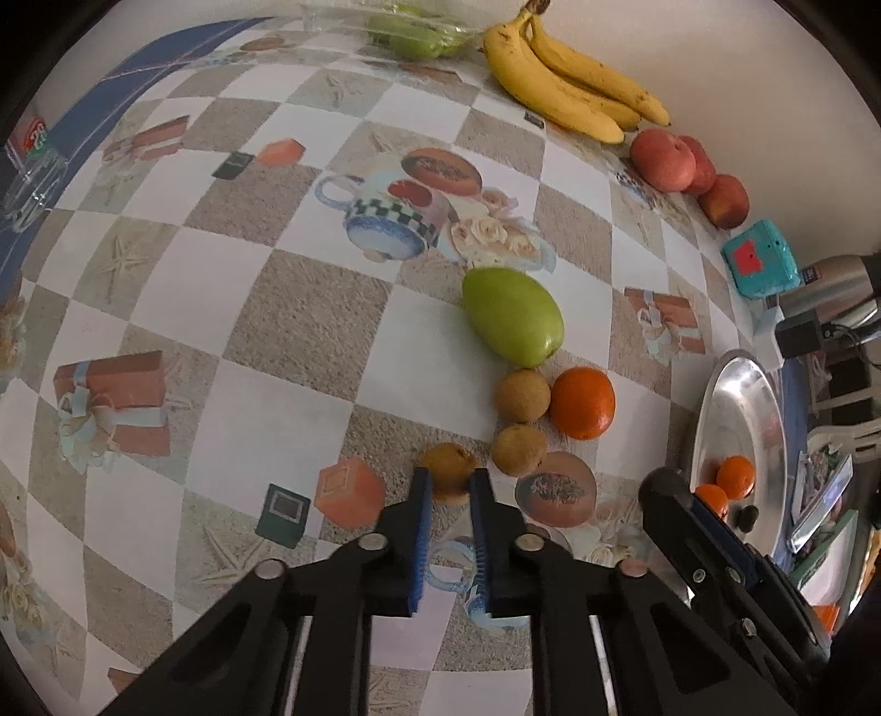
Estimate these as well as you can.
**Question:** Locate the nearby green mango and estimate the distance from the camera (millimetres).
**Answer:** (512, 316), 138mm

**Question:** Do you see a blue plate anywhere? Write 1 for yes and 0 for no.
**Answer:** 0

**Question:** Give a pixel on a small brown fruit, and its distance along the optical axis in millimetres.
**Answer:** (449, 462), 130mm

